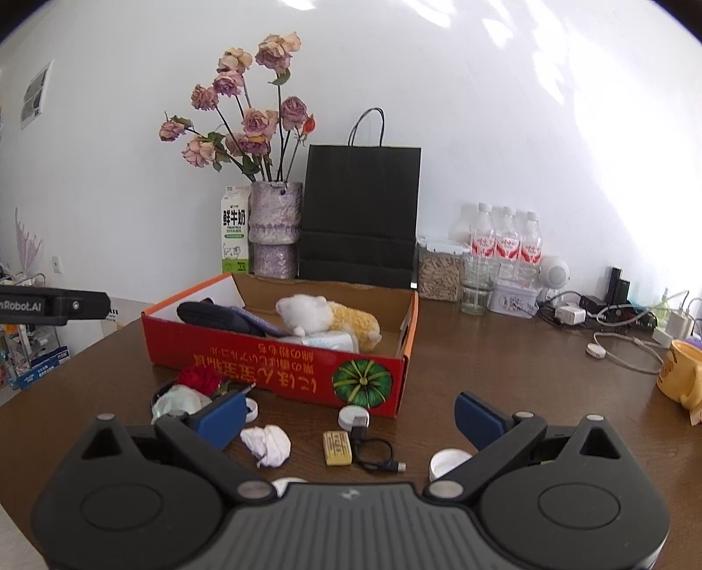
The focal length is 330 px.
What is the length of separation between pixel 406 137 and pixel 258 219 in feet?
1.322

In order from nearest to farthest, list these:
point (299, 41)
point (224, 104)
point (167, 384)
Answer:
point (167, 384), point (299, 41), point (224, 104)

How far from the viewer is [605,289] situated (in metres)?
0.696

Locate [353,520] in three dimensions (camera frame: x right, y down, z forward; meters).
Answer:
(0.000, 0.034, 0.048)

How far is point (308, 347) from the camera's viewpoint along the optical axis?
30.7 centimetres

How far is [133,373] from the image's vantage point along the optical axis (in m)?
0.353

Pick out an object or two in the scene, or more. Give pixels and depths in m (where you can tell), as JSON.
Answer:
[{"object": "yellow mug", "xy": [679, 377]}, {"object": "crumpled tissue", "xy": [268, 442], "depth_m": 0.248}, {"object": "short black cable", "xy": [372, 451]}, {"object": "red cardboard box", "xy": [281, 372], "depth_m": 0.327}, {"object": "yellow eraser", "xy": [337, 447], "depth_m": 0.263}, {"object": "round white charger", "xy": [353, 417], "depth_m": 0.305}]

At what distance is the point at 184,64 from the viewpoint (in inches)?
27.48

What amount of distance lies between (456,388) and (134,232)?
1.116 m

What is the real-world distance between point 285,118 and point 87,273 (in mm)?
1140

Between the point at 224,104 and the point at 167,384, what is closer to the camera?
the point at 167,384

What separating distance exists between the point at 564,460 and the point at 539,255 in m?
0.754

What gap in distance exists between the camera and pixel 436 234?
0.758 m

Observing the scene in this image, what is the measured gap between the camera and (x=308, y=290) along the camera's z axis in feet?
1.757

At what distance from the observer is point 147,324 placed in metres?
0.351

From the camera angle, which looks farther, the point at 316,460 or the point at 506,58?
the point at 506,58

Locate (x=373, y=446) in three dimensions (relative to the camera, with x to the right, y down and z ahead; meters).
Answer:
(0.020, 0.119, 0.282)

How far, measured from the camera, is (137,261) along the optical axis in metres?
0.971
